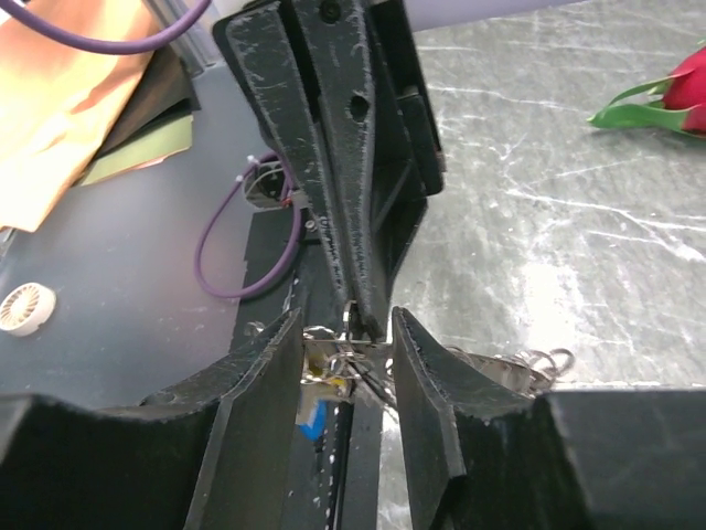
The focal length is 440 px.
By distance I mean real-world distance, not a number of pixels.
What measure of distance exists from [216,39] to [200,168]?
44.6 cm

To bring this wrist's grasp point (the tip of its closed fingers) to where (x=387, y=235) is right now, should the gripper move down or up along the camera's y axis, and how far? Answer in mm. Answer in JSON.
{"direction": "up", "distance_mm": 30}

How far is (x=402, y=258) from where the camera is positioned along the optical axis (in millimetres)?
187

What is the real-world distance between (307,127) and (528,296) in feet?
0.960

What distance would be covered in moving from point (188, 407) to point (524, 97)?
53.6 centimetres

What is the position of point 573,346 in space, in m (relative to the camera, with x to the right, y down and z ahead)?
(0.174, 0.068, 0.354)

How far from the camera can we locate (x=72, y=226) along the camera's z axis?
581mm

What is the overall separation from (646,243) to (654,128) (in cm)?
14.1

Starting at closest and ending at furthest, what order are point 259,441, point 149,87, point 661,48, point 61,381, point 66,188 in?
point 259,441
point 61,381
point 661,48
point 66,188
point 149,87

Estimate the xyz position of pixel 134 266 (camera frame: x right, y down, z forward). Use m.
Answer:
(-0.271, 0.005, 0.515)

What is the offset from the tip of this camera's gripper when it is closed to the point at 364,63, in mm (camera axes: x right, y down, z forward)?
(7, -87, 0)

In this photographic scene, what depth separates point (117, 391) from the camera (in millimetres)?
433

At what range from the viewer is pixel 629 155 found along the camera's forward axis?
1.420ft

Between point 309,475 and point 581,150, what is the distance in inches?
16.11

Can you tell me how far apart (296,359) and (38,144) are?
0.677 meters

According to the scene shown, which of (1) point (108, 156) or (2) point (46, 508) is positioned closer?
(2) point (46, 508)

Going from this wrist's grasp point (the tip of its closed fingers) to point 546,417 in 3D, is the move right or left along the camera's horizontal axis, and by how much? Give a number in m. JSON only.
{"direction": "right", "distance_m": 0.020}

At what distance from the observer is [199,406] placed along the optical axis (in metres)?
0.068

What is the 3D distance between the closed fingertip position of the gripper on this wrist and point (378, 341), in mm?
18

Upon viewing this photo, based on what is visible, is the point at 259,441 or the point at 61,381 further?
the point at 61,381

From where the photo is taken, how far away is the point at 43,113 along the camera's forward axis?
0.634 meters

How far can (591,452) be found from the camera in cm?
3.1

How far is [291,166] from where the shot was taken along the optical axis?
16.3 centimetres

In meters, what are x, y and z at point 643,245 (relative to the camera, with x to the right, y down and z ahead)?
(0.251, -0.015, 0.382)

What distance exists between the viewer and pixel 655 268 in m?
0.370

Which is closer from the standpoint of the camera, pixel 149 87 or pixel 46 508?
pixel 46 508

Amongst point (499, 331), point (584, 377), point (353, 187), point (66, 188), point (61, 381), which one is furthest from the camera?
point (66, 188)
